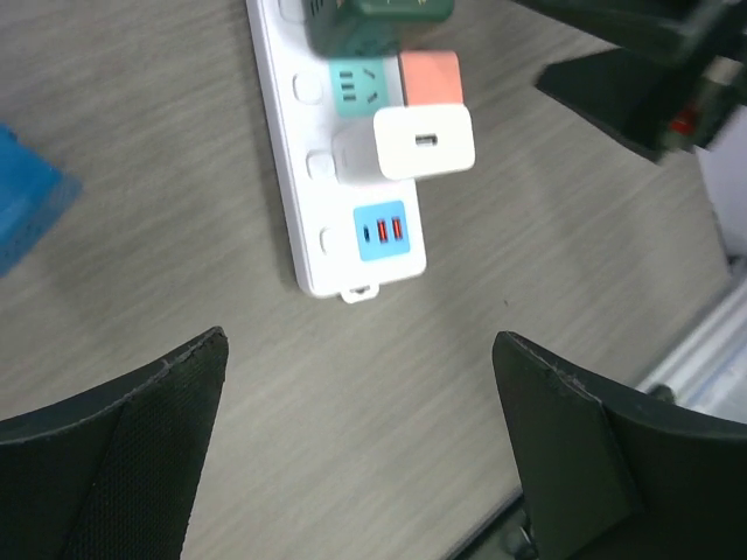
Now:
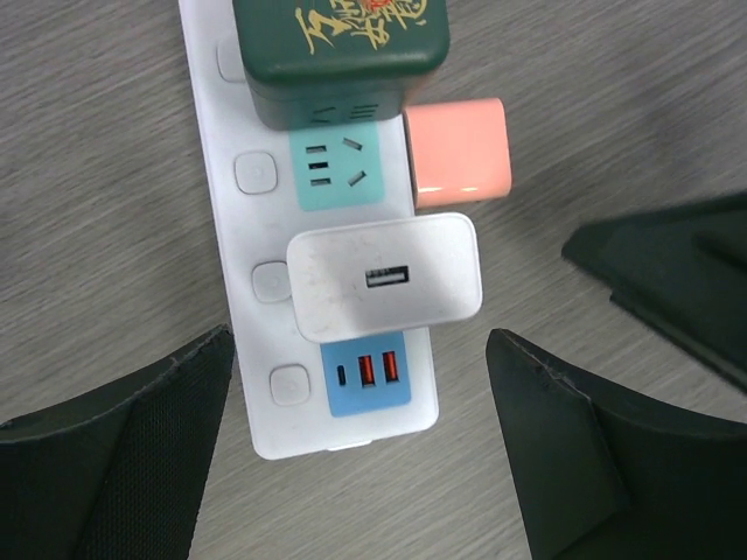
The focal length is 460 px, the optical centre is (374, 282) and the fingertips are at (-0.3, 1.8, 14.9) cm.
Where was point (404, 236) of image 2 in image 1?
[436, 114]
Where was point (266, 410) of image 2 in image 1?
[318, 256]
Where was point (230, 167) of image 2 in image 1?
[290, 82]
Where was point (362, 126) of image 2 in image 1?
[375, 61]
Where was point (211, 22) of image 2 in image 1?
out of view
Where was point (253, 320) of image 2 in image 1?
[309, 192]
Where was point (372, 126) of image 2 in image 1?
[381, 62]
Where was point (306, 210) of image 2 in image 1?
[342, 116]
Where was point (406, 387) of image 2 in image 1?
[407, 243]
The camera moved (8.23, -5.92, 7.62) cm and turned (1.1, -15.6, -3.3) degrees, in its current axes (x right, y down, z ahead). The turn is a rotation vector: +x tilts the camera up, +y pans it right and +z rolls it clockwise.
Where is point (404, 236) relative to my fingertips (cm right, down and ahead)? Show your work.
Same point in image 1: (436, 114)
Lens distortion: small
Corrected for the turn = (436, 114) rotated by (-1.1, 15.6, 3.3) degrees = (581, 119)
Shift in x = 581 - 404 = 177 px
Pixels from centre = 581 - 374 = 207 px
Depth = (focal length * move right - pixels from centre * move ahead) / shift = (460 * 8.23 - 207 * 7.62) / 177 = (3785.8 - 1577.34) / 177 = 2208.46 / 177 = 12.5 cm
Right of the camera = (x - centre x) * depth / focal length = (404 - 374) * 12.5 / 460 = 0.8 cm
Down from the camera = (y - centre y) * depth / focal length = (236 - 282) * 12.5 / 460 = -1.2 cm
Offset = (right, down, depth) - fingertips = (0.8, -1.2, 12.5) - (-0.3, 1.8, 14.9) = (1.1, -3.0, -2.4) cm
Is that point where the fingertips would close? no
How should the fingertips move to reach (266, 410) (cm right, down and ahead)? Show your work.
Same point in image 1: (318, 256)
Lens distortion: small
Corrected for the turn = (318, 256) rotated by (-1.1, 15.6, 3.3) degrees = (445, 265)
Shift in x = 445 - 266 = 179 px
Pixels from centre = 445 - 374 = 71 px
Depth = (focal length * move right - pixels from centre * move ahead) / shift = (460 * 8.23 - 71 * 7.62) / 179 = (3785.8 - 541.02) / 179 = 3244.78 / 179 = 18.1 cm
Right of the camera = (x - centre x) * depth / focal length = (266 - 374) * 18.1 / 460 = -4.2 cm
Down from the camera = (y - centre y) * depth / focal length = (410 - 282) * 18.1 / 460 = 5.0 cm
Offset = (right, down, depth) - fingertips = (-4.2, 5.0, 18.1) - (-0.3, 1.8, 14.9) = (-3.9, 3.2, 3.2) cm
Is that point where the fingertips would close? no
